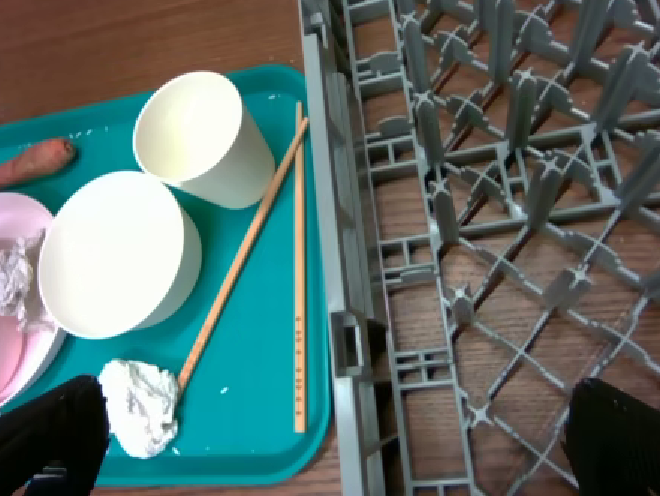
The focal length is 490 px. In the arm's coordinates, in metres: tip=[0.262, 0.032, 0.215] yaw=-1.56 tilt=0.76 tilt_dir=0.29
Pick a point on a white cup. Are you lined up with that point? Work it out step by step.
White cup: at (201, 149)
Going straight down, the gripper lands at: (426, 383)
Offset right in the image ≈ -0.149 m
Offset up in the image ≈ 0.159 m
Image right, in the arm's axes = (cos(yaw), sin(yaw)) = (cos(-1.56), sin(-1.56)) = (0.011, -1.000)
Image up, in the arm's axes = (-sin(yaw), cos(yaw)) = (1.000, 0.011)
Move = offset right · image right + offset up · image up = -0.149 · (0.011, -1.000) + 0.159 · (1.000, 0.011) = (0.157, 0.151) m
Target = tip + move = (0.262, 0.032) + (0.157, 0.151) = (0.419, 0.183) m
Length of the move = √(0.157² + 0.151²) = 0.218 m
Lined up (within 0.02 m)? 0.218 ≥ 0.02, so no
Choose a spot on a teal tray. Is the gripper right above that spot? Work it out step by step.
Teal tray: at (238, 444)
Going straight down, the gripper lands at: (426, 383)
Offset right in the image ≈ -0.126 m
Offset up in the image ≈ -0.040 m
Image right, in the arm's axes = (cos(yaw), sin(yaw)) = (cos(-1.56), sin(-1.56)) = (0.011, -1.000)
Image up, in the arm's axes = (-sin(yaw), cos(yaw)) = (1.000, 0.011)
Move = offset right · image right + offset up · image up = -0.126 · (0.011, -1.000) + (-0.040) · (1.000, 0.011) = (-0.041, 0.126) m
Target = tip + move = (0.262, 0.032) + (-0.041, 0.126) = (0.221, 0.158) m
Length of the move = √((-0.041)² + 0.126²) = 0.133 m
Lined up (within 0.02 m)? 0.133 ≥ 0.02, so no
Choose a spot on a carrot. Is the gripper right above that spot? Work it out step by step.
Carrot: at (42, 161)
Going straight down, the gripper lands at: (426, 383)
Offset right in the image ≈ -0.316 m
Offset up in the image ≈ 0.178 m
Image right, in the arm's axes = (cos(yaw), sin(yaw)) = (cos(-1.56), sin(-1.56)) = (0.011, -1.000)
Image up, in the arm's axes = (-sin(yaw), cos(yaw)) = (1.000, 0.011)
Move = offset right · image right + offset up · image up = -0.316 · (0.011, -1.000) + 0.178 · (1.000, 0.011) = (0.175, 0.318) m
Target = tip + move = (0.262, 0.032) + (0.175, 0.318) = (0.437, 0.350) m
Length of the move = √(0.175² + 0.318²) = 0.363 m
Lined up (within 0.02 m)? 0.363 ≥ 0.02, so no
